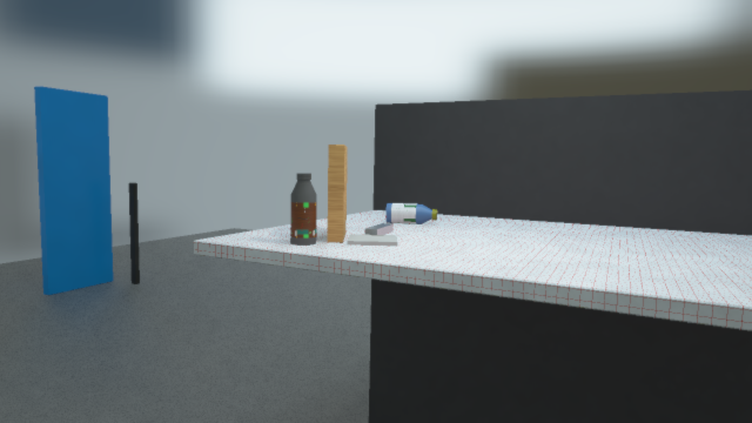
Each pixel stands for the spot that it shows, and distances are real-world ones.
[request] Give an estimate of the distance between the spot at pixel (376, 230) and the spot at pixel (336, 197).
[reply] About 14.3 cm.
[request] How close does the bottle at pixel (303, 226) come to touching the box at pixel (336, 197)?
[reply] About 2.3 cm.
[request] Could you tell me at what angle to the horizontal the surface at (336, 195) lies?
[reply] About 90°.
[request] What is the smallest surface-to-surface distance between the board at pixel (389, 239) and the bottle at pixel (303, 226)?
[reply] About 6.4 cm.
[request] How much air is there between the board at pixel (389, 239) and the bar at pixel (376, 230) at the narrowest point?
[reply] About 1.5 cm.
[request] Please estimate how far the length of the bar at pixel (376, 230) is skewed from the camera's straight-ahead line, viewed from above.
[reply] About 21°.
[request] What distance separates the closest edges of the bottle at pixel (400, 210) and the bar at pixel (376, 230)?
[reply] About 14.5 cm.
